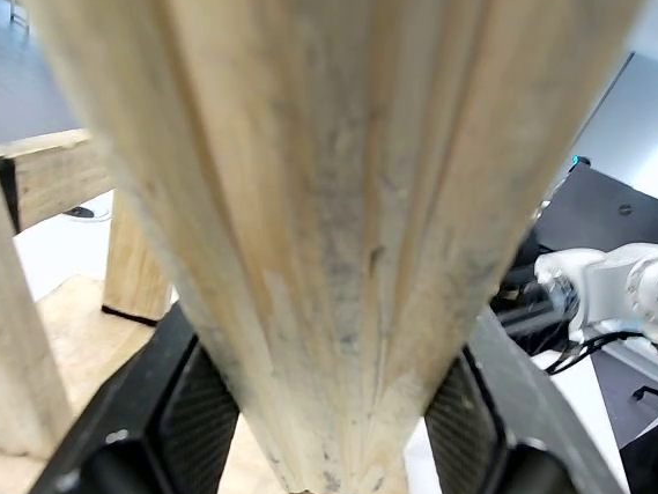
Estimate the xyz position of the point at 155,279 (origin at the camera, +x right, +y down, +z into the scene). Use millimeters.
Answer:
(-124, 24, 254)

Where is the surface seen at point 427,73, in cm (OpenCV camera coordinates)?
(0.9, -1.5, 3.2)

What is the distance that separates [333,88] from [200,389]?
54 mm

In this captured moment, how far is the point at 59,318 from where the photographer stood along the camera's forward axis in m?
0.25

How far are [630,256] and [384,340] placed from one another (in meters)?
0.30

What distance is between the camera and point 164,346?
0.06 meters

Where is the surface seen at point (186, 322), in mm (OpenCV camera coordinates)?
(-28, 15, 68)

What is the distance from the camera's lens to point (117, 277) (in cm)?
25.6

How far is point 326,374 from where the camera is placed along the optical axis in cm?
5.9

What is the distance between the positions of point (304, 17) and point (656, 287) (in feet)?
1.10

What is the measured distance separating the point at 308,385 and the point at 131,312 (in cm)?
24.7

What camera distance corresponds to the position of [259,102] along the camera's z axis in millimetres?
34

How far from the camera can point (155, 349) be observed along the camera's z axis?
0.211 feet

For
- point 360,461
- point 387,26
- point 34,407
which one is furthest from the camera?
point 34,407

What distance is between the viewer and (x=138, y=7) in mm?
31

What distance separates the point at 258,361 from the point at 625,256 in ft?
1.01

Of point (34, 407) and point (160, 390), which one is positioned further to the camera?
point (34, 407)

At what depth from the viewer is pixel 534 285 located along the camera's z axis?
259 millimetres

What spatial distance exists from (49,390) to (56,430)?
22 millimetres

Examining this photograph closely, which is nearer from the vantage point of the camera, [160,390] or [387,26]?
[387,26]

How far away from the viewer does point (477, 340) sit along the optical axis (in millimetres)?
62

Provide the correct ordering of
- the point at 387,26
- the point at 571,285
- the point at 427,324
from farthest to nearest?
the point at 571,285
the point at 427,324
the point at 387,26

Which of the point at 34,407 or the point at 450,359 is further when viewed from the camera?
the point at 34,407
